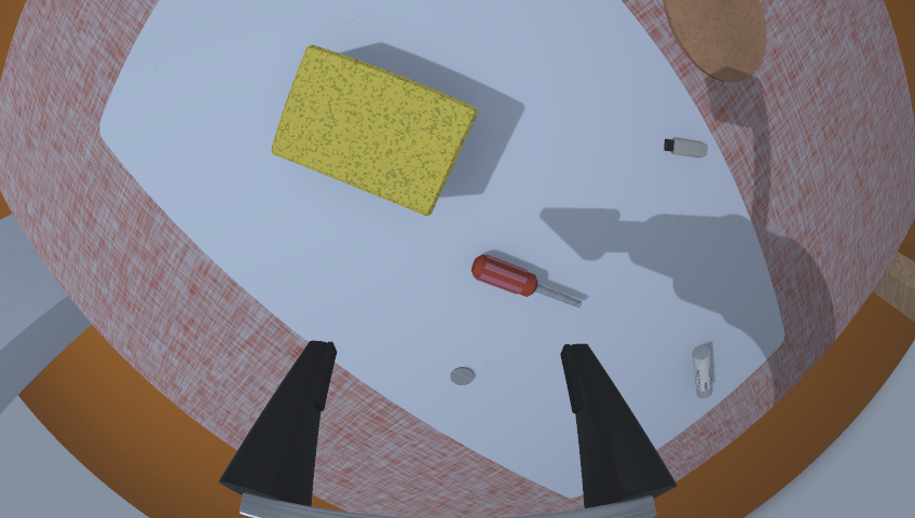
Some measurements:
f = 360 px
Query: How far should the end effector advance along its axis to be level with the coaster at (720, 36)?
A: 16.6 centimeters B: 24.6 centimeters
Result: A
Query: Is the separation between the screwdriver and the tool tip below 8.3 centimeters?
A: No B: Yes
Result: A
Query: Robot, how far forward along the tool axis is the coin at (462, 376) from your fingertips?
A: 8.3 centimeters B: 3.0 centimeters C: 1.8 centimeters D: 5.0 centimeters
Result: A
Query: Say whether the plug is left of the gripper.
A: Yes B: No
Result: B
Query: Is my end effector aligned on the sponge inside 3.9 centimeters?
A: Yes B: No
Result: B
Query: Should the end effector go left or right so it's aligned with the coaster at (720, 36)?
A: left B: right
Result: B
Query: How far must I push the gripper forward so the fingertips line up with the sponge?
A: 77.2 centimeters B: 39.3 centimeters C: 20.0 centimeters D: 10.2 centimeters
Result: D
